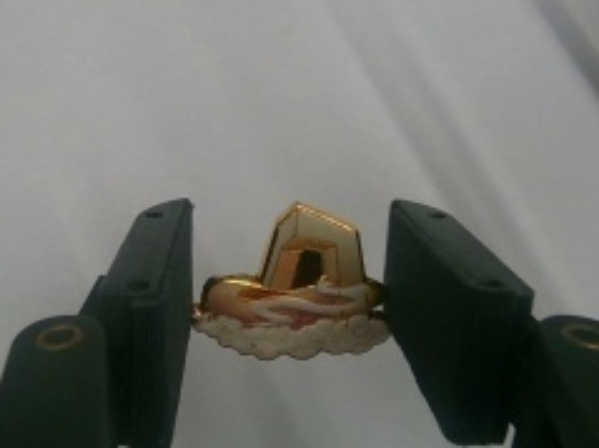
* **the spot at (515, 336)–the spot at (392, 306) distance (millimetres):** 26
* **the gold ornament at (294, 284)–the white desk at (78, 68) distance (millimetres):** 106
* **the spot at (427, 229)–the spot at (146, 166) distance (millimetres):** 93
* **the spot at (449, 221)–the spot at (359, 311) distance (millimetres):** 21
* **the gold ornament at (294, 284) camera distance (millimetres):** 97
